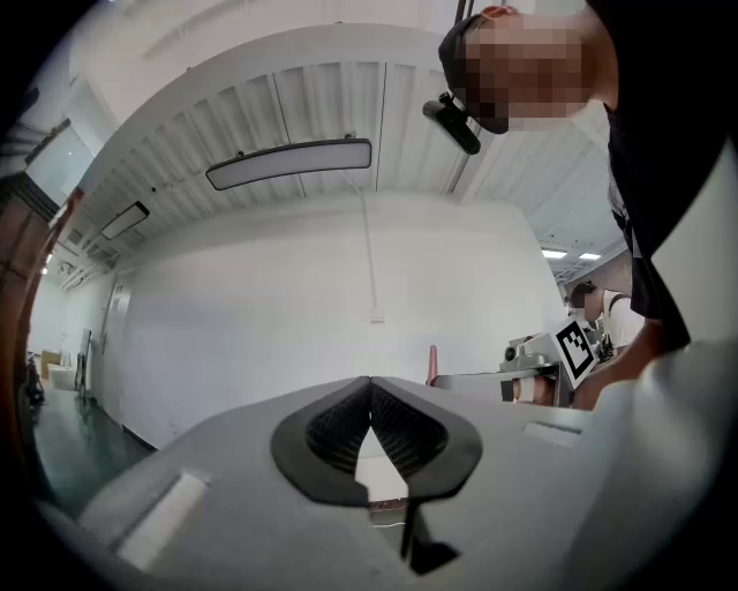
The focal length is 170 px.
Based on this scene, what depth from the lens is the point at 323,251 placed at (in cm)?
143.4

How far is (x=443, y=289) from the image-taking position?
1.347 meters

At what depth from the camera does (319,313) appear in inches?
48.70

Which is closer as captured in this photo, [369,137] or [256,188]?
[369,137]

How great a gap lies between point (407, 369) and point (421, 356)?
0.452ft

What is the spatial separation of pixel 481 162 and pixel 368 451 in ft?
8.196

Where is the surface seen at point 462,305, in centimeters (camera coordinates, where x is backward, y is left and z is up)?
(-130.4, -75.3, -9.4)

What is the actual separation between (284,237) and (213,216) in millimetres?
1202

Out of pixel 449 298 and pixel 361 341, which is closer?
pixel 361 341

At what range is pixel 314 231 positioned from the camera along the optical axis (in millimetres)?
1513

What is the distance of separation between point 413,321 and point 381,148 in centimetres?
152.7

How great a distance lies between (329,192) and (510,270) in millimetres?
2056

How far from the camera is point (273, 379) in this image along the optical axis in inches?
41.24

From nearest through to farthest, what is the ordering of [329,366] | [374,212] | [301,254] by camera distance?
[329,366]
[301,254]
[374,212]

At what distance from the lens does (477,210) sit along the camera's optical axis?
5.703ft

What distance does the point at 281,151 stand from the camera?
0.903 m

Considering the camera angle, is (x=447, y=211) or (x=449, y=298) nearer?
(x=449, y=298)

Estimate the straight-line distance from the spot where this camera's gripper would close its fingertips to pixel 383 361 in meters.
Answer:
1.103

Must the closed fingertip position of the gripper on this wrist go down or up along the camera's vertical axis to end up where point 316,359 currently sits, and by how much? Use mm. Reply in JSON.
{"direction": "down", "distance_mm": 396}

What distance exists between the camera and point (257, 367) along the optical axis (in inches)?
42.07

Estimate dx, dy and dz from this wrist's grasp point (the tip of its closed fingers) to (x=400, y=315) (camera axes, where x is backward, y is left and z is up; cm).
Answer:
(-114.4, -22.0, -10.8)

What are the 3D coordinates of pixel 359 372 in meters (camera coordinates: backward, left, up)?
(-1.102, 0.069, -0.525)

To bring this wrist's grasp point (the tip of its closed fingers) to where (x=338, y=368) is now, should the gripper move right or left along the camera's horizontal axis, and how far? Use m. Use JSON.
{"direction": "left", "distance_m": 0.216}

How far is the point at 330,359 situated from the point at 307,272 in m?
0.699

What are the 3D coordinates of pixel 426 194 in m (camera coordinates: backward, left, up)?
(-1.771, -0.641, 1.129)

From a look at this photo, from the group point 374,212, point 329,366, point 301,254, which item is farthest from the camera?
point 374,212

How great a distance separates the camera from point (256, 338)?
114.3cm
